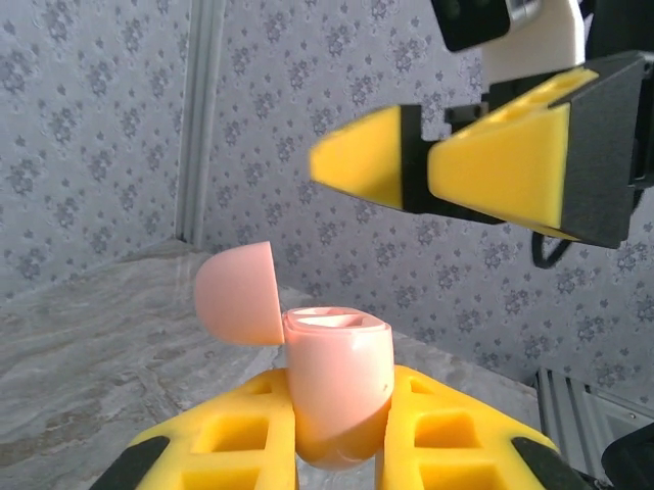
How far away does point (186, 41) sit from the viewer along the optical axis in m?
0.703

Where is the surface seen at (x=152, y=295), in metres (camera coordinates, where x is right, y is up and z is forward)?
(-0.270, -0.079, 0.625)

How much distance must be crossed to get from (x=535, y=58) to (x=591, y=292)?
0.573m

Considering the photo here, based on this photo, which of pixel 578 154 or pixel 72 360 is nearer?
pixel 578 154

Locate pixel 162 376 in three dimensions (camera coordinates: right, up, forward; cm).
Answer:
(-19.6, -15.9, 48.3)

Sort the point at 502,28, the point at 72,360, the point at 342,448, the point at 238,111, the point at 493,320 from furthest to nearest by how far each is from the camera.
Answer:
the point at 238,111
the point at 493,320
the point at 72,360
the point at 502,28
the point at 342,448

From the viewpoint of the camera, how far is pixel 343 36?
65.4 cm

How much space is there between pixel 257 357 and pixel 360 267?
0.288m

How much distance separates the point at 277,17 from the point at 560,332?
2.337 ft

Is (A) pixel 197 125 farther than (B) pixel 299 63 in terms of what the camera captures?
Yes

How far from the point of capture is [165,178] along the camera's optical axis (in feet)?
2.544

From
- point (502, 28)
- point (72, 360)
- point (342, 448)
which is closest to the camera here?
point (342, 448)

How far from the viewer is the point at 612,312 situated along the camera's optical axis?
0.618 m

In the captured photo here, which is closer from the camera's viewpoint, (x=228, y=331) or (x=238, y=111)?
(x=228, y=331)

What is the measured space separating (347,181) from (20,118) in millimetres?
507

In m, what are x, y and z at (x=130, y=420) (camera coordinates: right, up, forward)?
(-0.205, -0.184, 0.419)

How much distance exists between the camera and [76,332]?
0.517 meters

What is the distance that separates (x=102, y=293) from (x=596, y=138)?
651 millimetres

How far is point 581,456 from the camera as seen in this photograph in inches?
20.19

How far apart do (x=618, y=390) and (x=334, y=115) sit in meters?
0.657

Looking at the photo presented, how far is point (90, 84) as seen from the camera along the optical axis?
0.564m

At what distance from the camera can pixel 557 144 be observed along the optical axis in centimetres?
10.5

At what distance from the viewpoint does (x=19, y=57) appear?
1.542 ft
